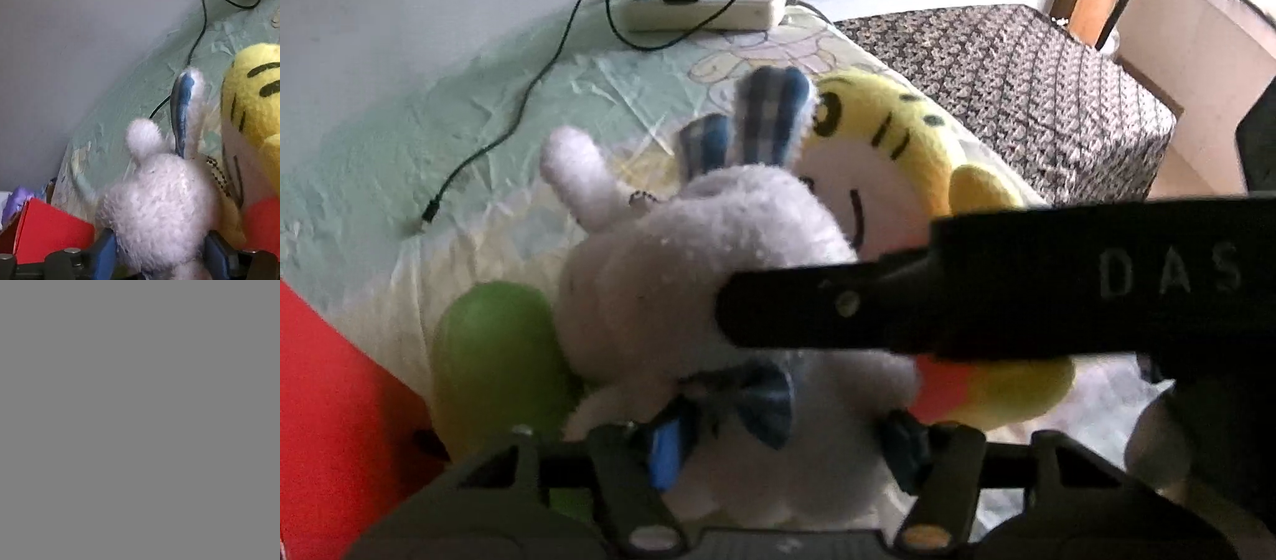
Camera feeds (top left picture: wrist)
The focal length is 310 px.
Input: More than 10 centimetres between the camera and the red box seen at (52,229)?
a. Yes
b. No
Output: a
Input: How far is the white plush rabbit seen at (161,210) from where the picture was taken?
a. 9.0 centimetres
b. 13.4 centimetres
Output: b
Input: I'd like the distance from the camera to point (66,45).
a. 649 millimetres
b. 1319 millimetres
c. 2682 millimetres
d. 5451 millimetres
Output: a
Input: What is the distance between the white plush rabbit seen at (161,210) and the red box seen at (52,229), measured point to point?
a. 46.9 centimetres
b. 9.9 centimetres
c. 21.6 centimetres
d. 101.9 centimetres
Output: c
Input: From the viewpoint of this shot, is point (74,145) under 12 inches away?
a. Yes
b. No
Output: b
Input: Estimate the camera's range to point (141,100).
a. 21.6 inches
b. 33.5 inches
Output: a
